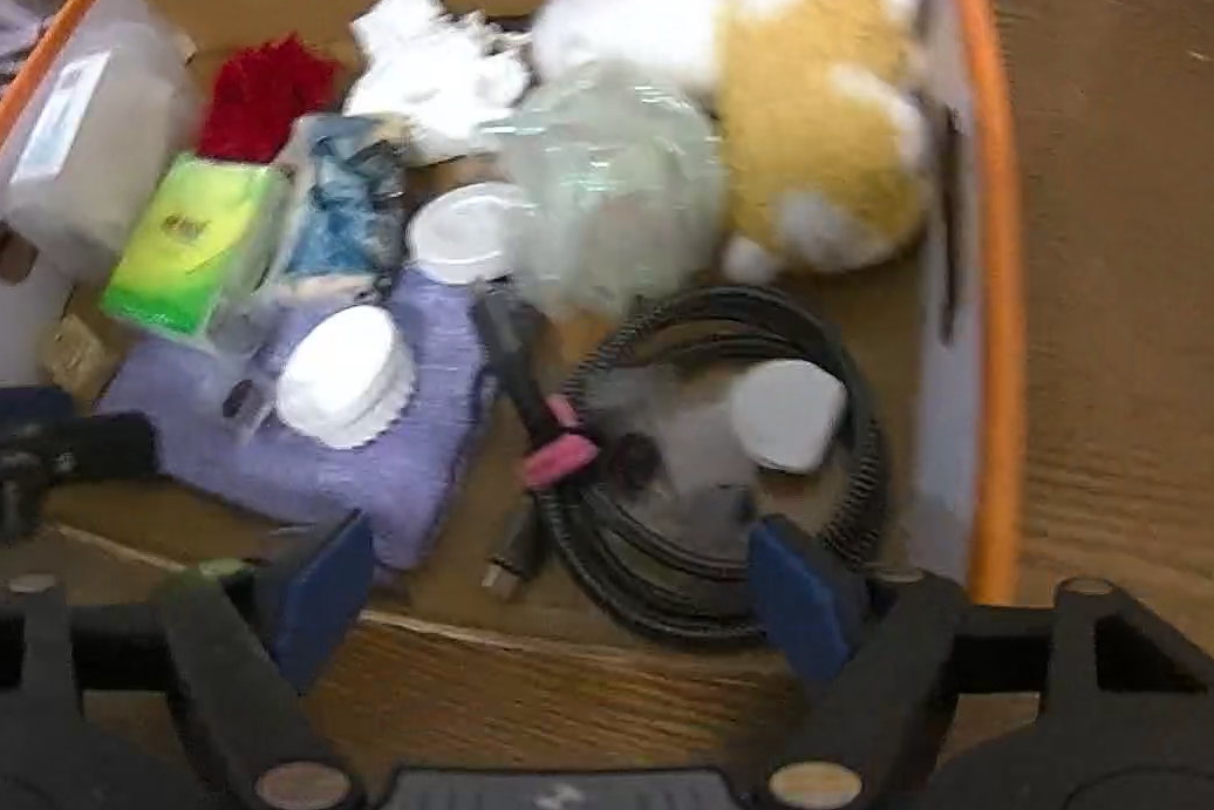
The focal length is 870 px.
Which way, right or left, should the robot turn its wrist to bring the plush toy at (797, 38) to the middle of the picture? Right.
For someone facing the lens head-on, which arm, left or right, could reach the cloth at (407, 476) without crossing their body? Right.
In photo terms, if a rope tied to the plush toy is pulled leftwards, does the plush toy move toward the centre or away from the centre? Toward the centre.
